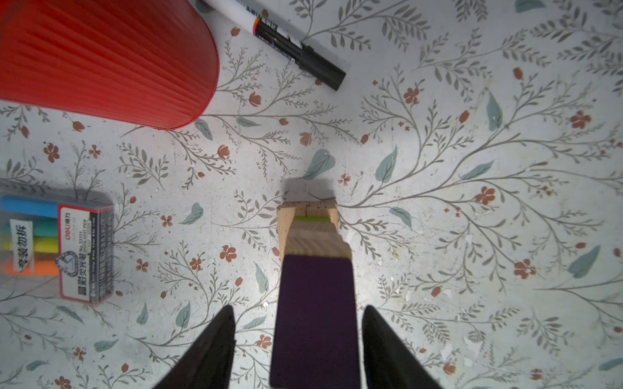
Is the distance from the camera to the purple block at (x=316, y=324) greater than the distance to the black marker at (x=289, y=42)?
No.
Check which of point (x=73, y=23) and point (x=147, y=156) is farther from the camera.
Point (x=147, y=156).
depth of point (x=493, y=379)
23.5 cm.
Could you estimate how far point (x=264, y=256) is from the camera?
21.9 cm.
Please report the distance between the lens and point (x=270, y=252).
21.8 cm.
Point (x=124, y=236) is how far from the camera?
21.8 cm.
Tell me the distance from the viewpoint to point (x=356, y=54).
19.0 cm.
